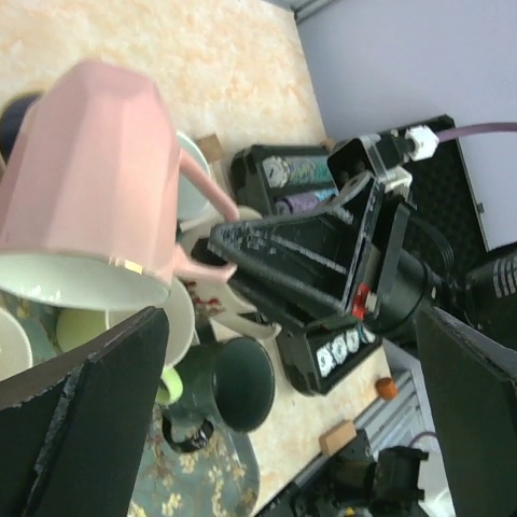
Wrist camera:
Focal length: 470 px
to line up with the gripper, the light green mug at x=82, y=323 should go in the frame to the right.
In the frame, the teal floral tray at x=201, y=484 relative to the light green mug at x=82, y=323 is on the right.
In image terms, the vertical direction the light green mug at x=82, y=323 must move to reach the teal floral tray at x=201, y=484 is down.
